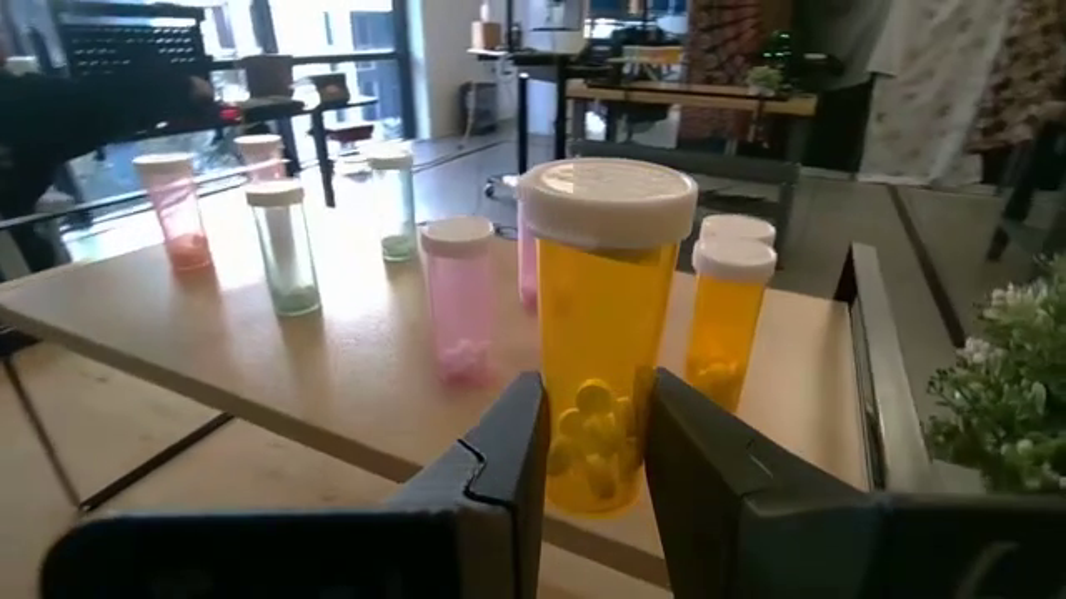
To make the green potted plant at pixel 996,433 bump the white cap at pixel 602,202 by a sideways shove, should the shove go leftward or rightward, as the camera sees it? leftward
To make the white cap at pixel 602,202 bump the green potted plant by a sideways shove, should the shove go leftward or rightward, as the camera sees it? rightward
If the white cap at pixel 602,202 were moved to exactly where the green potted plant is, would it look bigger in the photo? no
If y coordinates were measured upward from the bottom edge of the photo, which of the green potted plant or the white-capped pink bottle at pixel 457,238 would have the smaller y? the green potted plant
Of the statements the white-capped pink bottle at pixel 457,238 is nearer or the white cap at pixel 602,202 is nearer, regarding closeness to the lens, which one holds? the white cap is nearer
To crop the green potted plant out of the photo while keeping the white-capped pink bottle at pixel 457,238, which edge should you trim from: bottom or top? bottom
